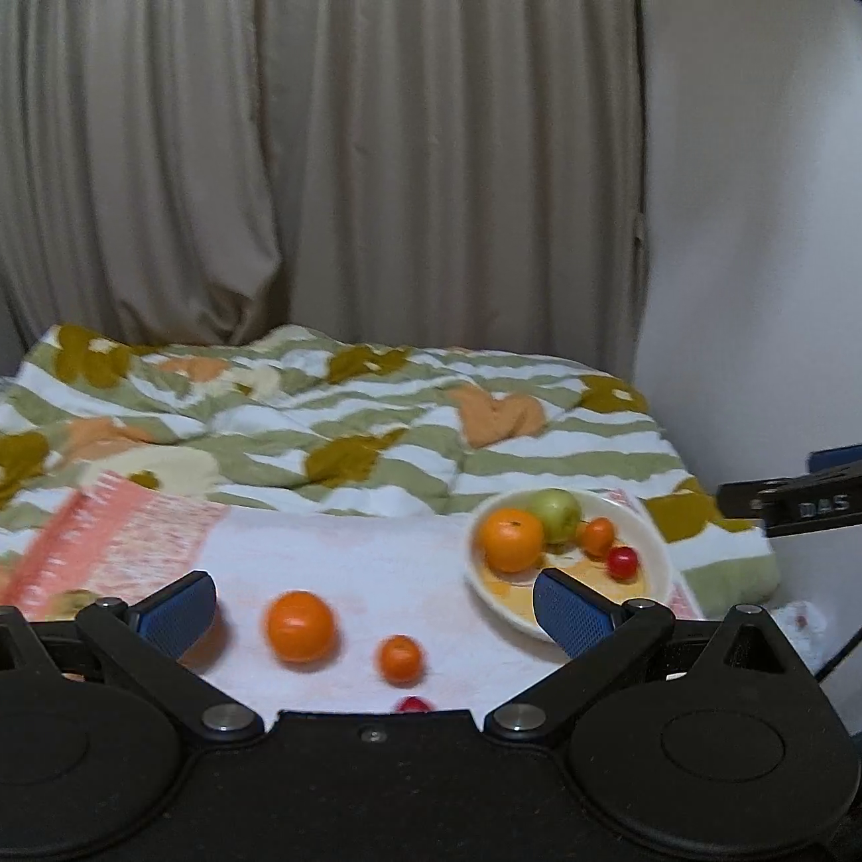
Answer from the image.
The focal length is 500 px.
Put a dot at the midpoint of the pink patterned cloth strip near 125,540 and the green fruit near 556,507: is the pink patterned cloth strip near 125,540 to the dot's right or left?
Left.
Would pulling the pink patterned cloth strip near 125,540 toward the green fruit near 556,507 mean dragging it to the right in the image?
Yes.
